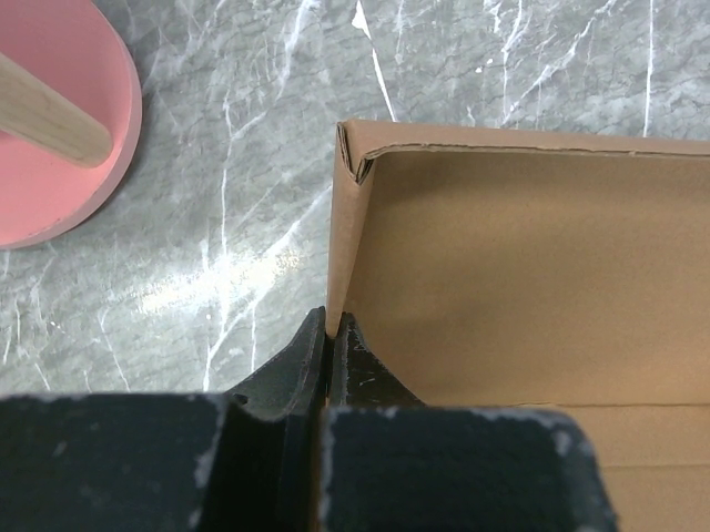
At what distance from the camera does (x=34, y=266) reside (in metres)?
0.28

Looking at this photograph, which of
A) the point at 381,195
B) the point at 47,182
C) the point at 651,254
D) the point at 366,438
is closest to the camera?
the point at 366,438

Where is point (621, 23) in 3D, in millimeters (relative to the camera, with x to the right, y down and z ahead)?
(195, -178, 312)

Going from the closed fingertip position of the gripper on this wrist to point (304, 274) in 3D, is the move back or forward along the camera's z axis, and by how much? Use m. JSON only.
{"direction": "forward", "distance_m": 0.143}

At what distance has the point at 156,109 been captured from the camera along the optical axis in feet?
0.96

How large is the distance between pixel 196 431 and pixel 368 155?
0.255 ft

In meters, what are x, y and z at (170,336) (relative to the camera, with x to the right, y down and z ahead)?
(-0.121, 0.045, 0.286)

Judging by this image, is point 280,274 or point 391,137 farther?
point 280,274

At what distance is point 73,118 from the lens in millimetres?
225

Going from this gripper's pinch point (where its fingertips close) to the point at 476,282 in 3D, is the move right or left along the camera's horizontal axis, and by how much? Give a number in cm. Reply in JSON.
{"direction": "right", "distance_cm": 5.2}

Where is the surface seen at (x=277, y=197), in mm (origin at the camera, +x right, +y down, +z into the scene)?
(-51, -48, 294)

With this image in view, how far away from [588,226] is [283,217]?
0.628 ft

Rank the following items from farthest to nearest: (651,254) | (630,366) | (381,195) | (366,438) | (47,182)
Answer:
(47,182)
(630,366)
(651,254)
(381,195)
(366,438)

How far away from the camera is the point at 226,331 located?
28.7 centimetres

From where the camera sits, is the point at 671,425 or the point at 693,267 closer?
the point at 693,267

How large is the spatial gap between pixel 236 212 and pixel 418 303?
0.561 feet

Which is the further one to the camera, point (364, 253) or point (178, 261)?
point (178, 261)

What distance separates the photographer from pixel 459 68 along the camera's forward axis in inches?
12.00

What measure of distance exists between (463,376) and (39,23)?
1.063 ft

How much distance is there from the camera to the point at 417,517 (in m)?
0.03

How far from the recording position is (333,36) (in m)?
0.30

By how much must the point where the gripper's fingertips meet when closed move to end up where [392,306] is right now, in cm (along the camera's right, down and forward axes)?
(2.0, -0.3, 1.5)

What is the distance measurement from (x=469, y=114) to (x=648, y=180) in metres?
0.17

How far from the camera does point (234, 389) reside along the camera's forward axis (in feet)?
0.27

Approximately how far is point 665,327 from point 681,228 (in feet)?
0.16

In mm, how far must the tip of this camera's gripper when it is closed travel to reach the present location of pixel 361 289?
16

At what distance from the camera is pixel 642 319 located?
7.15 inches
